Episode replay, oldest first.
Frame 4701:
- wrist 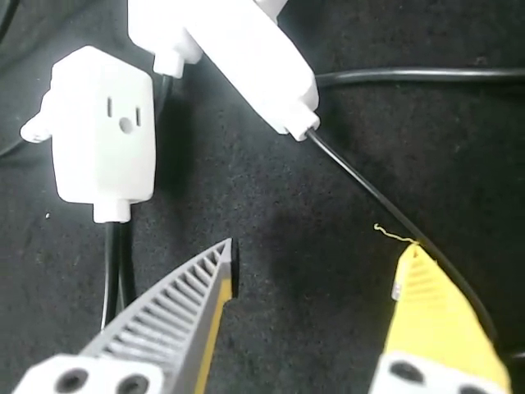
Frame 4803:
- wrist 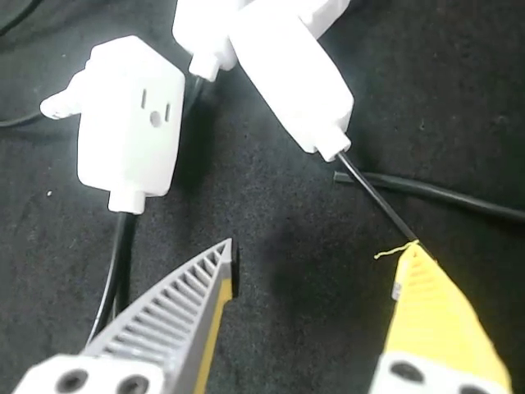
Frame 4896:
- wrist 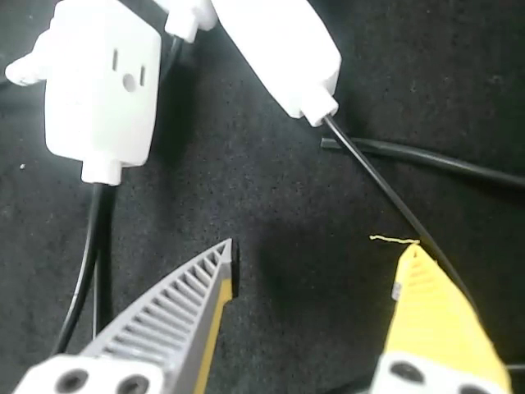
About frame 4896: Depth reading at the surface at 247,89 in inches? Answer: 5.4 inches
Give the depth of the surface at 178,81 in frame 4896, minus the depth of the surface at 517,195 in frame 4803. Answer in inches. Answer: 0.8 inches
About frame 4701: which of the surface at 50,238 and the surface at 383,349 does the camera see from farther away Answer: the surface at 50,238
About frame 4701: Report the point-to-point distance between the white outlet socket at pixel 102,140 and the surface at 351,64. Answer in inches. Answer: 3.4 inches
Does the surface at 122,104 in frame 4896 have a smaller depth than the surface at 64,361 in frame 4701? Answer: nope
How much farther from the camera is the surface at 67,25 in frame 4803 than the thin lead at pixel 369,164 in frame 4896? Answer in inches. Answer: 2.0 inches
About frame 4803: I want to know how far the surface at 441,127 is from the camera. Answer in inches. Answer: 5.1 inches
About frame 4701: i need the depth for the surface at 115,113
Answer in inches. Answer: 4.9 inches
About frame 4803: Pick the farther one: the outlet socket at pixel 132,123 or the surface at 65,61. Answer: the surface at 65,61
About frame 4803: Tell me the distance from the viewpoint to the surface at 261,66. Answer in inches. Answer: 4.8 inches
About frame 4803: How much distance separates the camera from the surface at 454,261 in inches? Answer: 4.9 inches
